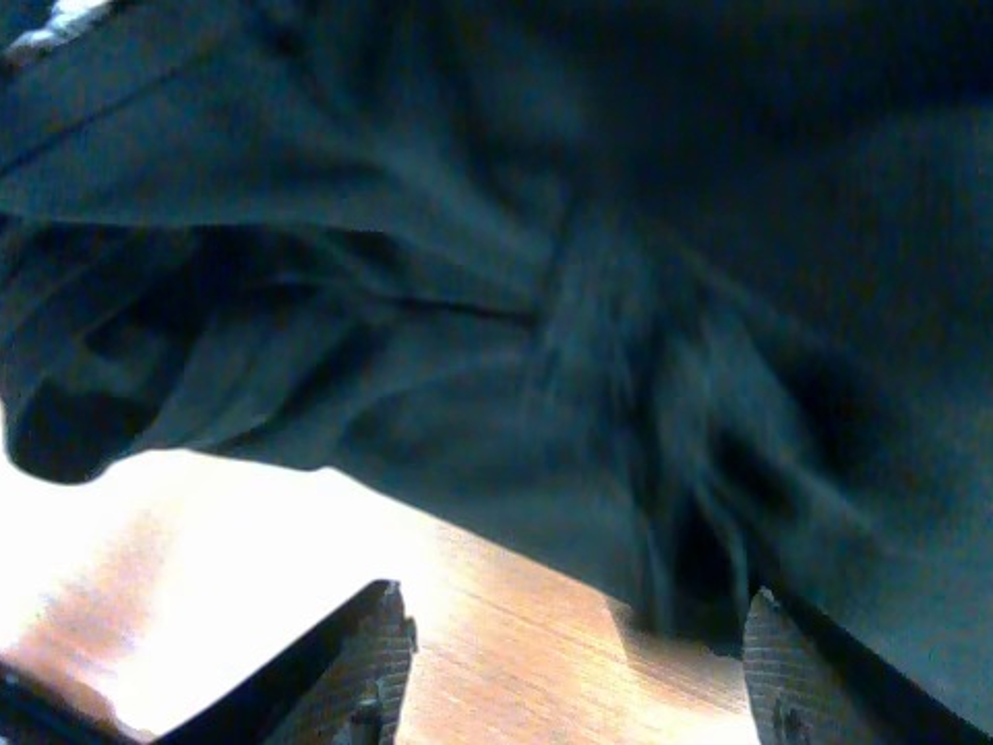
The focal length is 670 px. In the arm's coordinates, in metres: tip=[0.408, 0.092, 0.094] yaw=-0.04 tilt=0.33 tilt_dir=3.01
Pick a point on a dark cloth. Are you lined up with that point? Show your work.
Dark cloth: pixel (731, 288)
Spot straight below the gripper: (696, 366)
Gap right in the image ~ 0.008 m
Gap up in the image ~ 0.023 m
Image right, in the arm's axes = (cos(yaw), sin(yaw)) = (cos(-0.04), sin(-0.04)) = (0.999, -0.040)
Image up, in the arm's axes = (-sin(yaw), cos(yaw)) = (0.040, 0.999)
Move = gap right * image right + gap up * image up = 0.008 * (0.999, -0.040) + 0.023 * (0.040, 0.999) = (0.009, 0.023) m
Goal = tip + move = (0.408, 0.092) + (0.009, 0.023) = (0.417, 0.115) m
Distance to move = sqrt(0.009**2 + 0.023**2) = 0.025 m
Lined up (within 0.02 m)? 0.025 >= 0.02, so no
